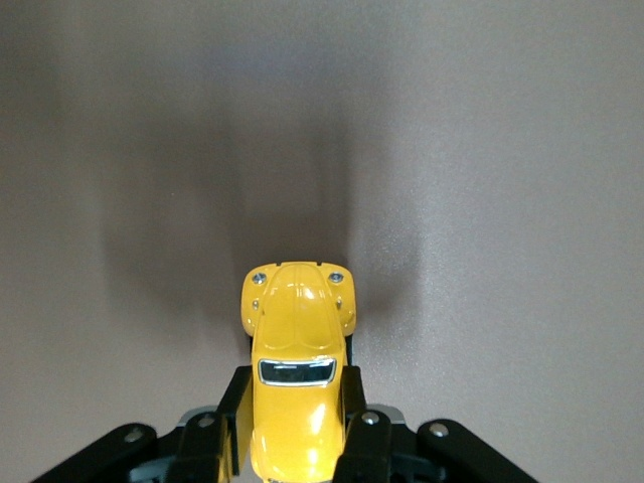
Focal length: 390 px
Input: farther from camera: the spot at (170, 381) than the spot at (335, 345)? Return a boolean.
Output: True
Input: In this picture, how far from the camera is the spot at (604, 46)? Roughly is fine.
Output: Approximately 15 centimetres.
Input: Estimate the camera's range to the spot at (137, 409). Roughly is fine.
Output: Approximately 18 centimetres.
